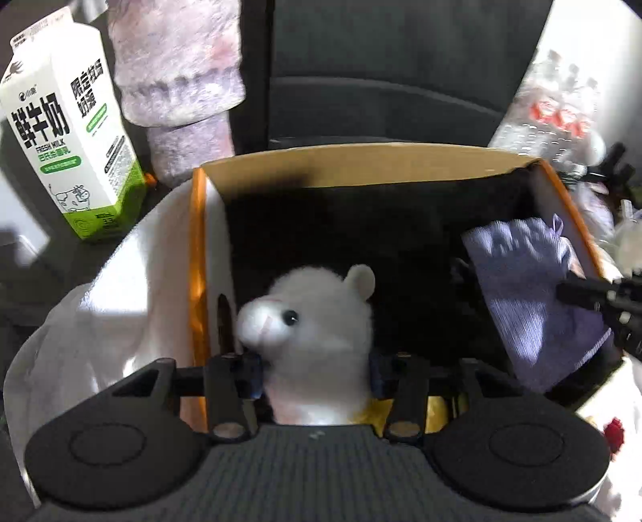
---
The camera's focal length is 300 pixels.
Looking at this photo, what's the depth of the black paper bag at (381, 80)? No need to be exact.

23 cm

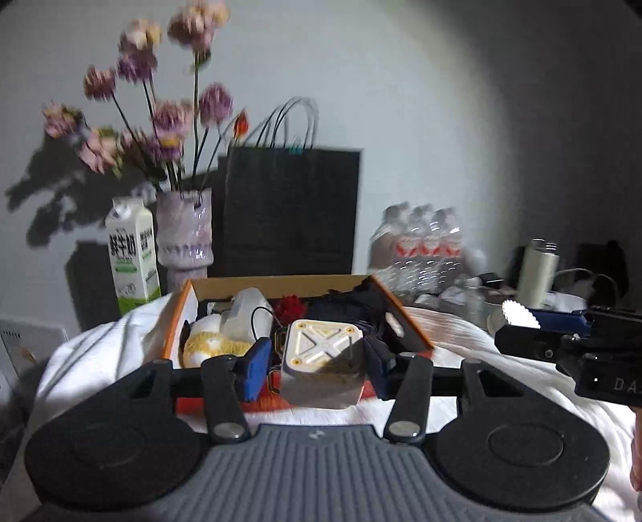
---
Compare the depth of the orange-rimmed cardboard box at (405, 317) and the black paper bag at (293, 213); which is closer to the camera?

the orange-rimmed cardboard box

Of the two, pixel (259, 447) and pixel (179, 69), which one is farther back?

pixel (179, 69)

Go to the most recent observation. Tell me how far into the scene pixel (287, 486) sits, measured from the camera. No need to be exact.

4 cm

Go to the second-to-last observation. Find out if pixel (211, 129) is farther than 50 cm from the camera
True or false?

false

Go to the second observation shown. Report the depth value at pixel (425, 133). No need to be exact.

63 cm

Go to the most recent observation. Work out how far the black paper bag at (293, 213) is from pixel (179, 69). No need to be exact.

43 cm

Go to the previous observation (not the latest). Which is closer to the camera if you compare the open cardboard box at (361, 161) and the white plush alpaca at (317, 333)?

the white plush alpaca

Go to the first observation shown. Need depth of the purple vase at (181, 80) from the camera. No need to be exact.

19 cm

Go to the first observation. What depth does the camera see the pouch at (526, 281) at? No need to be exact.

21 cm

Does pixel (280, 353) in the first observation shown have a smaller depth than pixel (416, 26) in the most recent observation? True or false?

true

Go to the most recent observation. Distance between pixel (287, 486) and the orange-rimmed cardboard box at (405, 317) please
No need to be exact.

40 cm

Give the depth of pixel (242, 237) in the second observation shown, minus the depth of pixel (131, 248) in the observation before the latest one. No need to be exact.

38 cm

